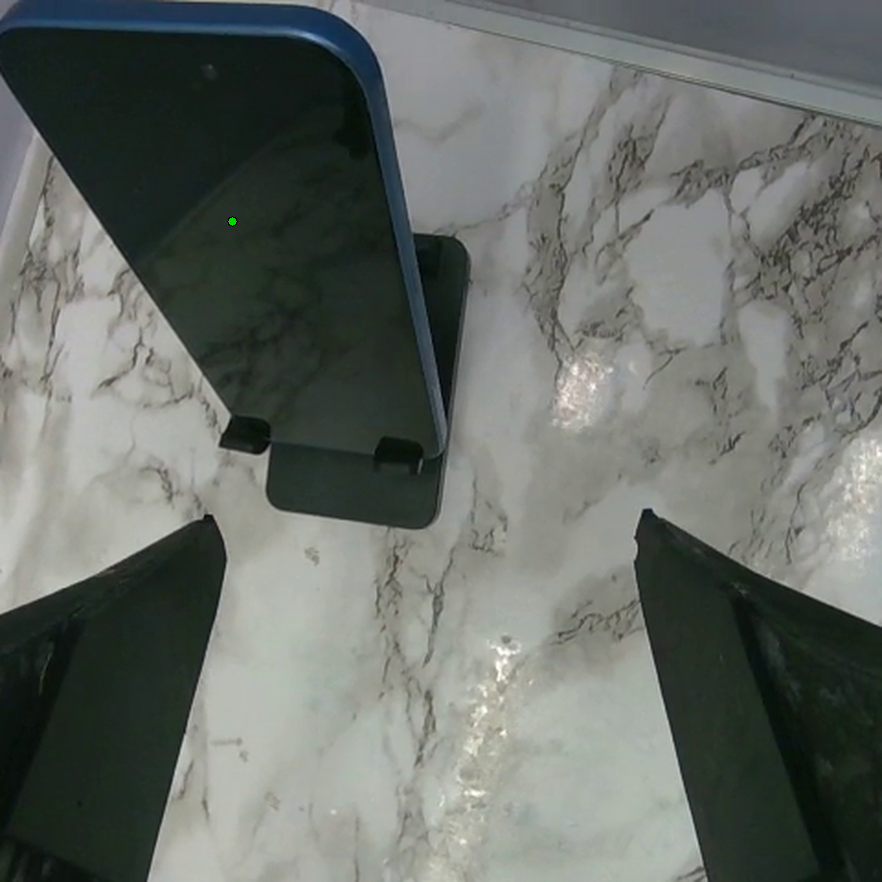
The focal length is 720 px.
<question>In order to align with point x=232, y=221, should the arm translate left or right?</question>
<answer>Left.</answer>
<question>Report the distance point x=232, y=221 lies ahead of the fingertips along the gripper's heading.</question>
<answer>Approx. 54 mm.</answer>
